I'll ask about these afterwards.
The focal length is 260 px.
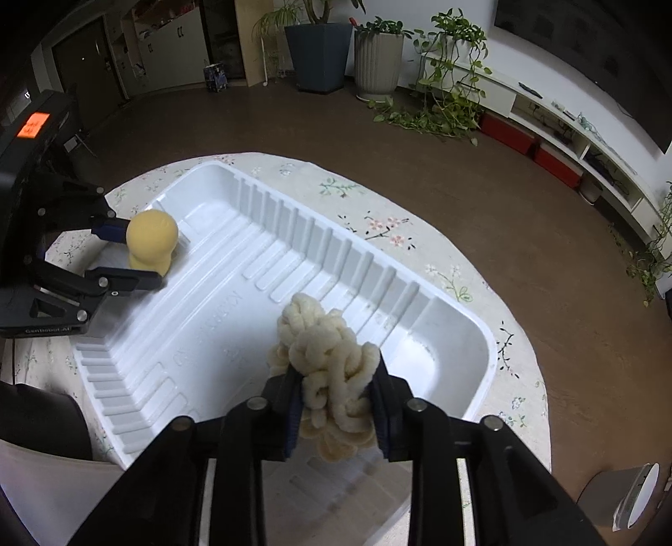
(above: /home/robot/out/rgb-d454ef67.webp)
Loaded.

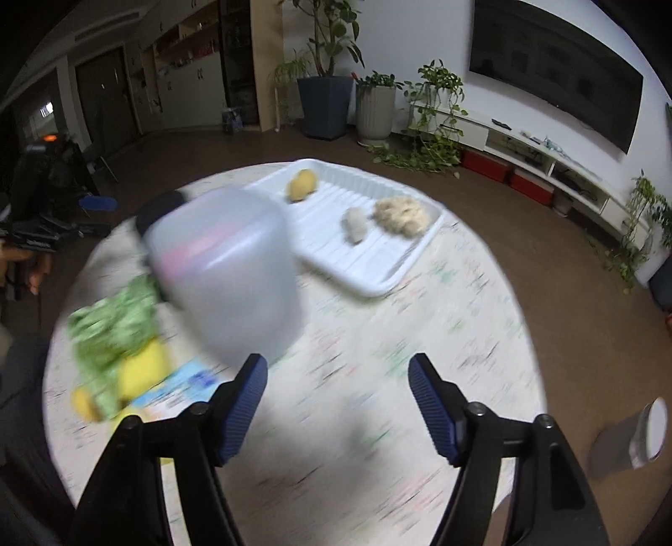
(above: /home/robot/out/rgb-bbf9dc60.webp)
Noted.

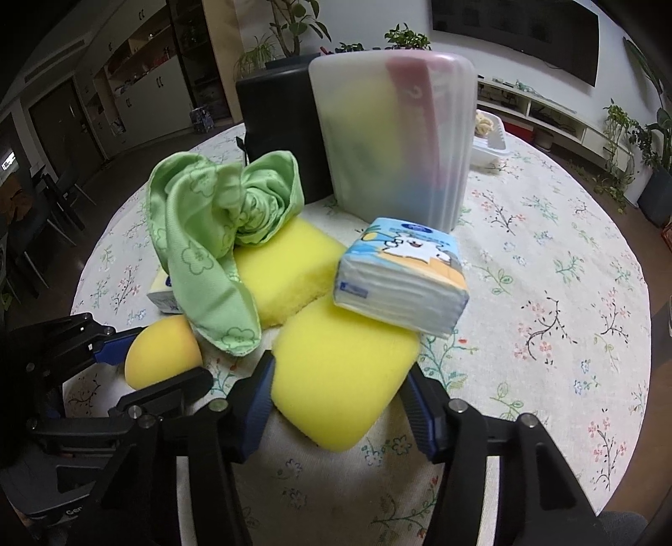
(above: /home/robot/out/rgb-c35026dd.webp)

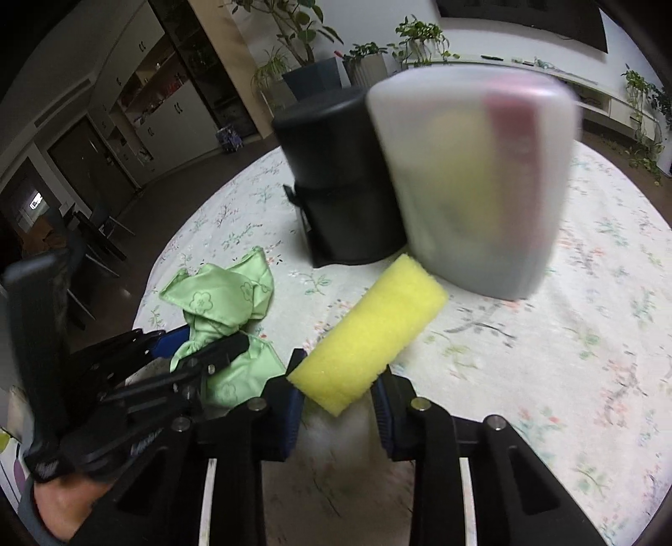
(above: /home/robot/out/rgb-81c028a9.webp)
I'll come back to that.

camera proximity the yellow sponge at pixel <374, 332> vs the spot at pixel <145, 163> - the yellow sponge at pixel <374, 332>
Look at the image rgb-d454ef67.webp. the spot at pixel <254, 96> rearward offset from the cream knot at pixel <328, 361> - 130 centimetres
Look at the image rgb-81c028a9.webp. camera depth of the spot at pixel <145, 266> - 146 centimetres
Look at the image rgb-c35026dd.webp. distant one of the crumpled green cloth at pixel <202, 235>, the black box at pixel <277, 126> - the black box
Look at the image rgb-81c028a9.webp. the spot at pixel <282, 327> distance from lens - 18 centimetres
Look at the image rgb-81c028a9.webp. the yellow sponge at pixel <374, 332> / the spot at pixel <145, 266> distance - 195 centimetres
